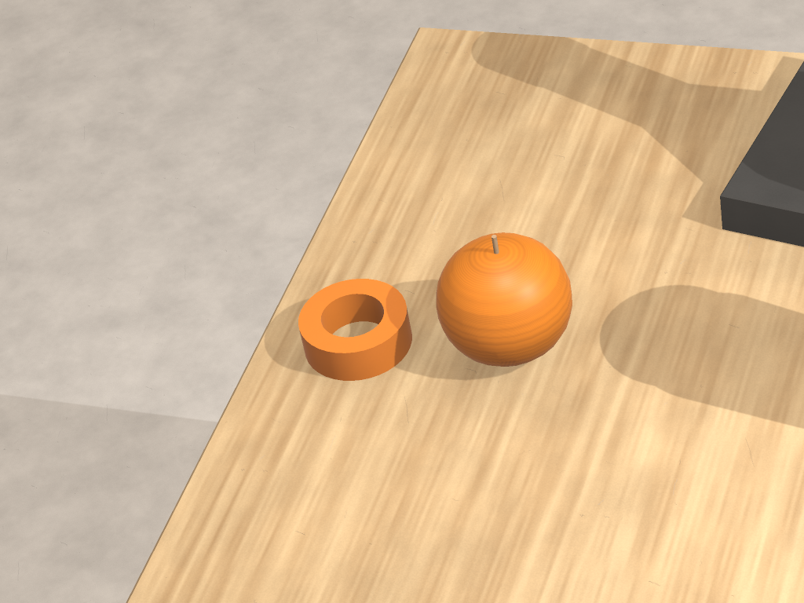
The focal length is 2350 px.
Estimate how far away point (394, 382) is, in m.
1.16
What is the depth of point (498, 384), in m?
1.15
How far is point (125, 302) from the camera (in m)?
2.55
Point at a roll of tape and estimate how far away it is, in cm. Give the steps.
Position in the image: (361, 349)
Edge pixels: (301, 340), (408, 319)
Size in the image = sqrt((408 - 301)^2 + (340 - 319)^2) = 109 px
Actual size: about 5.4 cm
Depth = focal length * actual size / size in the image = 2350 * 5.4 / 109 = 116.4 cm
